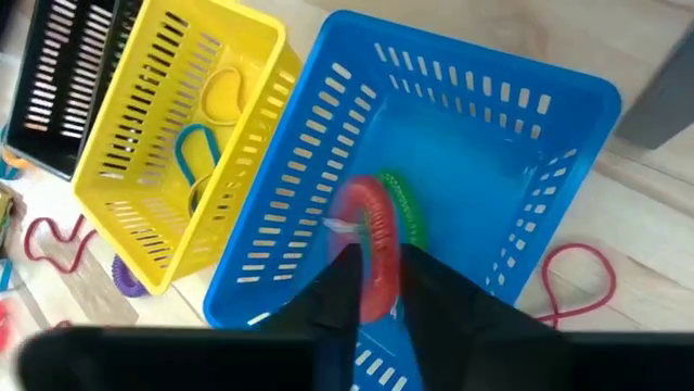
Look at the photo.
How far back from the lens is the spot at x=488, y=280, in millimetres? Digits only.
159
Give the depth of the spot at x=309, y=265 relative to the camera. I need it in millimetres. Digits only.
204
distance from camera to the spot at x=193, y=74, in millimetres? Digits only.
244
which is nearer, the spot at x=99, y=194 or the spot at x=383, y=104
spot at x=383, y=104
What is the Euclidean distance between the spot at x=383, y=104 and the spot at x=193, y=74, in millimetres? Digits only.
142
